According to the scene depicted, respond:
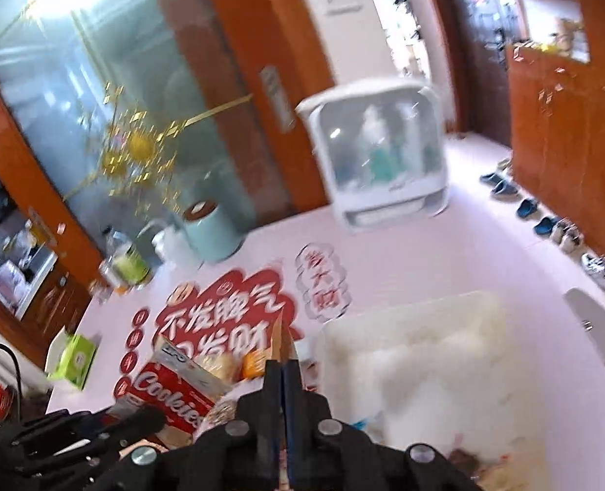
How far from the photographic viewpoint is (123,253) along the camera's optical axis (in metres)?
0.686

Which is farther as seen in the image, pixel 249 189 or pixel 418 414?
pixel 249 189

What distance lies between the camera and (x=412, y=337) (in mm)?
389

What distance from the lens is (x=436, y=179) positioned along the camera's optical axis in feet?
1.825

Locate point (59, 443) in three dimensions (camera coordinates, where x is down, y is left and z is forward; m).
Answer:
(0.121, 0.156, 0.110)

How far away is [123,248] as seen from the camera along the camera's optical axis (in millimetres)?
694

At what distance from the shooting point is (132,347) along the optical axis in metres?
0.564

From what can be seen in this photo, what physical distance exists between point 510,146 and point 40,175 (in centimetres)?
324.6

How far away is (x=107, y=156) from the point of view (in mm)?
635

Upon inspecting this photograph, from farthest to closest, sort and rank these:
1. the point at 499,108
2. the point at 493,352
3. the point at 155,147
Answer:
the point at 499,108 > the point at 155,147 > the point at 493,352

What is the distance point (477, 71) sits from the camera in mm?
2216

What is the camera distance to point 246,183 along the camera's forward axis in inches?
30.32

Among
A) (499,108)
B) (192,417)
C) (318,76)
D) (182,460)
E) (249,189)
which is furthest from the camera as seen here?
(499,108)

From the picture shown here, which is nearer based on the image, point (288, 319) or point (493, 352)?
point (493, 352)

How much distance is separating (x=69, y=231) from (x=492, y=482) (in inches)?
42.21

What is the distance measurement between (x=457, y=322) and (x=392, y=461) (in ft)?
1.192

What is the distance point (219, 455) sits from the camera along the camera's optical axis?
6.2cm

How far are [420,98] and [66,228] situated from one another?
96.4 cm

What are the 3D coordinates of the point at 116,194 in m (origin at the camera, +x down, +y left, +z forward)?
(-0.159, 0.506, 0.703)

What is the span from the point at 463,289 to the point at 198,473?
0.500m

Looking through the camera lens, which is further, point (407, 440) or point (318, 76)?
point (318, 76)

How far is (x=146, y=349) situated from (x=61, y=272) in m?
1.410

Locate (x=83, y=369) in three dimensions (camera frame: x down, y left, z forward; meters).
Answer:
(0.277, 0.519, 0.523)
